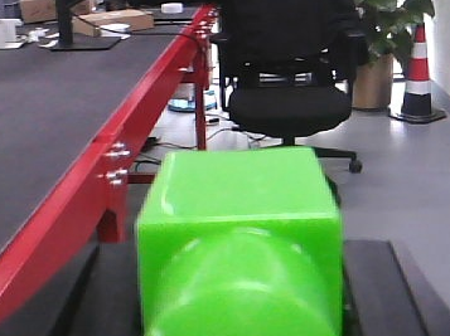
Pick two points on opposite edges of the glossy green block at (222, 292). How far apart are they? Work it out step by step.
Actual size ≈ 2.9 cm
Endpoints: (142, 293), (341, 291)
Size in pixels = √((341 − 142)² + (293 − 291)²) = 199 px
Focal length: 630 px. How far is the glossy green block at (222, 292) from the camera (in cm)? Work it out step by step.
Distance = focal length × actual size / size in pixels = 630 × 2.9 / 199 = 9.2 cm
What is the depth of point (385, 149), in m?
2.949
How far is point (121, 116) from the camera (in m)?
1.193
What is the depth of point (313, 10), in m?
2.650
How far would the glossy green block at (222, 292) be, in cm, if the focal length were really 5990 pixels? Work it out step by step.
Distance = focal length × actual size / size in pixels = 5990 × 2.9 / 199 = 87.3 cm
